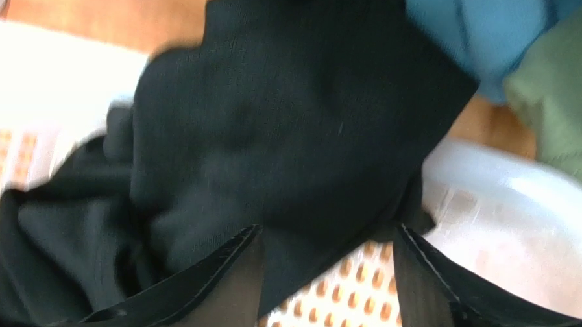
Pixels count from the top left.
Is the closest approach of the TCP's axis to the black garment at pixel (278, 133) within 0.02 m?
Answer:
No
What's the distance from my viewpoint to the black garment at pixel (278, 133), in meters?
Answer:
0.133 m
